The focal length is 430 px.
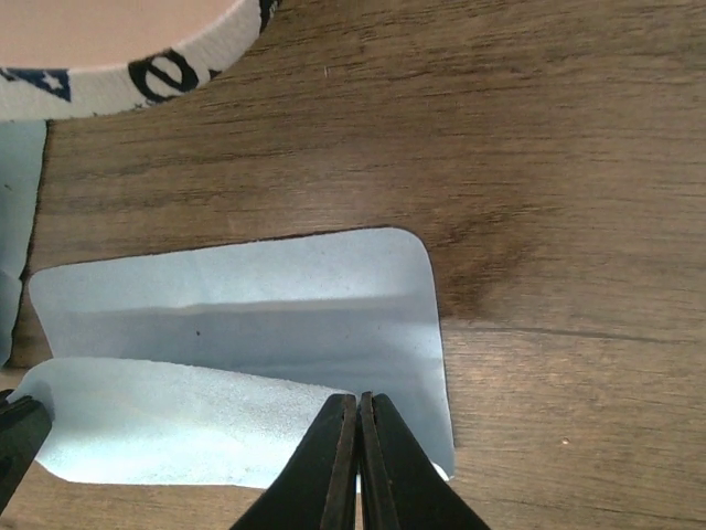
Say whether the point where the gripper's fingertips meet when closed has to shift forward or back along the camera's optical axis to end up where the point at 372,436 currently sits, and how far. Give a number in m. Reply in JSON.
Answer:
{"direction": "back", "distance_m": 0.021}

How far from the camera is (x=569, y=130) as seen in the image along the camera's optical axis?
0.307 feet

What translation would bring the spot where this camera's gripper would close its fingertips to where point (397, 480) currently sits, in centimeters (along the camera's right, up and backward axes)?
(0.5, 0.4, 3.6)

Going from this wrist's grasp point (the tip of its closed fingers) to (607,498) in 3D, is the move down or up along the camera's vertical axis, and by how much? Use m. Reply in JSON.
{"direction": "down", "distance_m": 0.034}

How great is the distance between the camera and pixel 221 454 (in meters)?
0.141

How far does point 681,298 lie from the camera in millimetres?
101

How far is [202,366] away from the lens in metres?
0.141

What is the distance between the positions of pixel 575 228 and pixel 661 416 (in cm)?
5.8

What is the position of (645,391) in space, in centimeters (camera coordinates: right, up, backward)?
(7.7, -3.3, -11.1)

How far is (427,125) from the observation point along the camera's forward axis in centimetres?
10.0

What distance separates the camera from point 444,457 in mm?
132

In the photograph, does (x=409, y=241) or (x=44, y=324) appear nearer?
(x=409, y=241)

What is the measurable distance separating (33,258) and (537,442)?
0.169m

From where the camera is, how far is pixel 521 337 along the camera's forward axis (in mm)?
113

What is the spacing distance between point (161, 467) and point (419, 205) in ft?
0.408

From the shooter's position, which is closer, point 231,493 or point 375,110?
point 375,110

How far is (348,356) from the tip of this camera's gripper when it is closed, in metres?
0.033

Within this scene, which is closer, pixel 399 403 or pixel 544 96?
pixel 544 96

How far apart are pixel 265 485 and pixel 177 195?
0.322 ft

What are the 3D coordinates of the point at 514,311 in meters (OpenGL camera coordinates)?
(0.042, -0.012, -0.111)

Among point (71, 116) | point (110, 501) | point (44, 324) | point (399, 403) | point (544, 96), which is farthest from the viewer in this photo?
point (110, 501)

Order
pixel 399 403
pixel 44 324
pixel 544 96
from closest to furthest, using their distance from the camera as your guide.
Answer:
pixel 544 96
pixel 399 403
pixel 44 324

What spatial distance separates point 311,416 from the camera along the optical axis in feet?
0.421

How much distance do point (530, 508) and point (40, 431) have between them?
0.156m

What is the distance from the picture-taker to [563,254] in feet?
0.339

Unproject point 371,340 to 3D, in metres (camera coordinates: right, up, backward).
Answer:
(0.006, -0.022, -0.123)

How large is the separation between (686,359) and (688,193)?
42 millimetres
